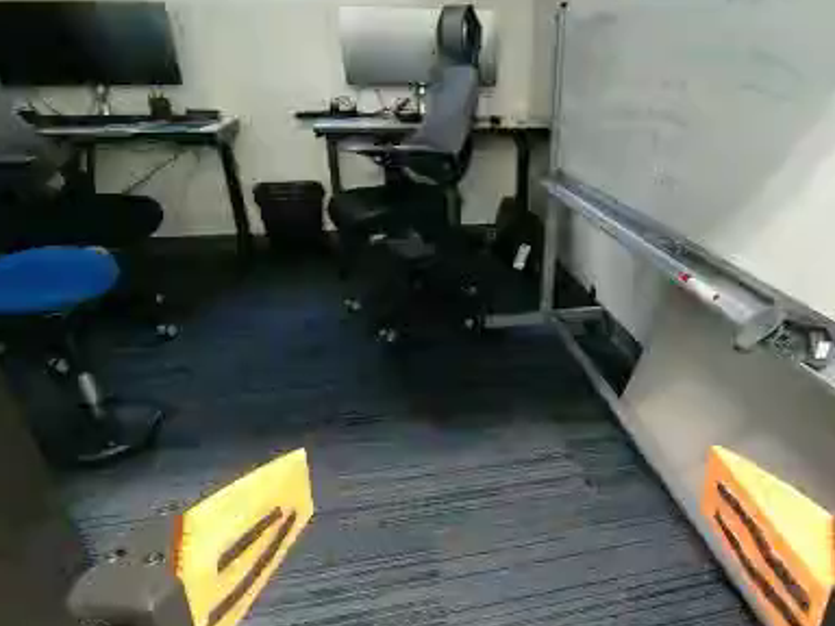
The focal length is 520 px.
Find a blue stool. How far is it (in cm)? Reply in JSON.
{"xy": [35, 290], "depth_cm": 126.9}
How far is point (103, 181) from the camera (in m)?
2.877
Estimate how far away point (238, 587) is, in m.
0.142
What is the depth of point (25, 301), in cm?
124.2
